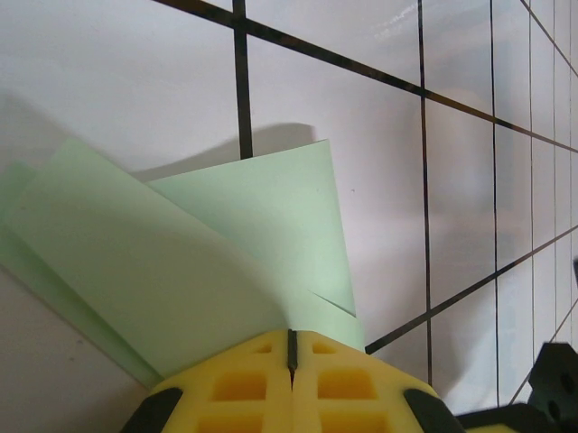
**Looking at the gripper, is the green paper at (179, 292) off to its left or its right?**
I'd say left.

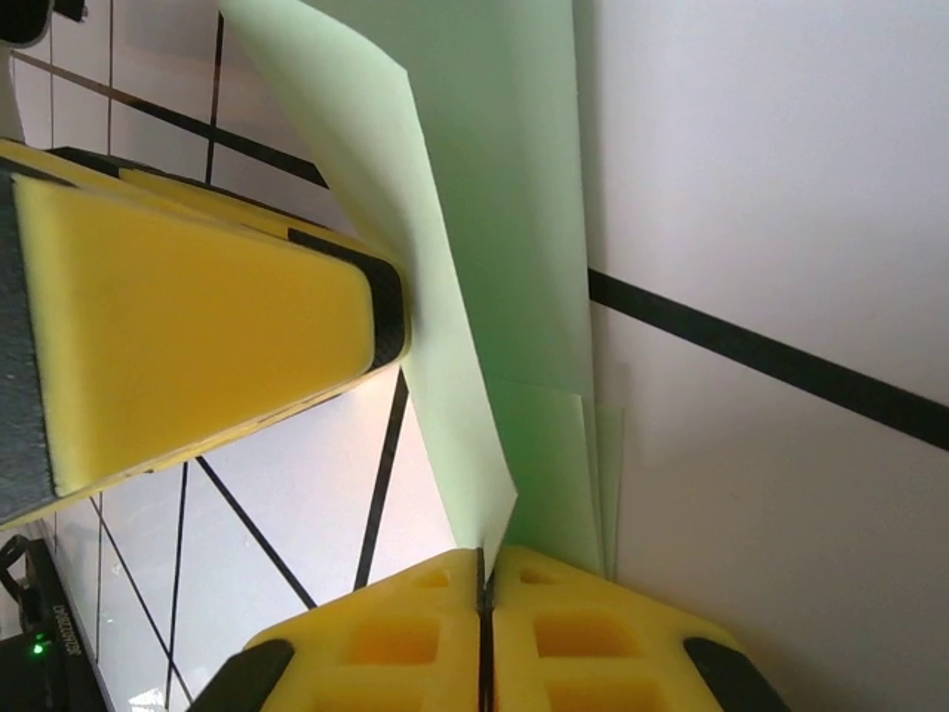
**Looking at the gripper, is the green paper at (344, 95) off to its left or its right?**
I'd say left.

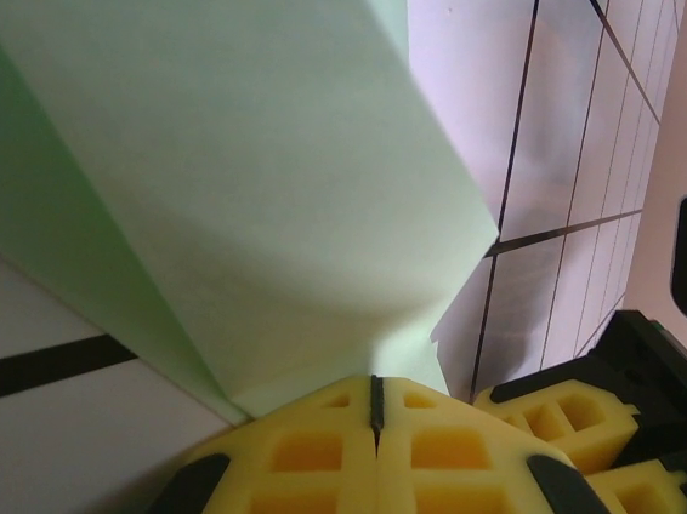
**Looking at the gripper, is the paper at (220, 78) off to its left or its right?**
I'd say left.

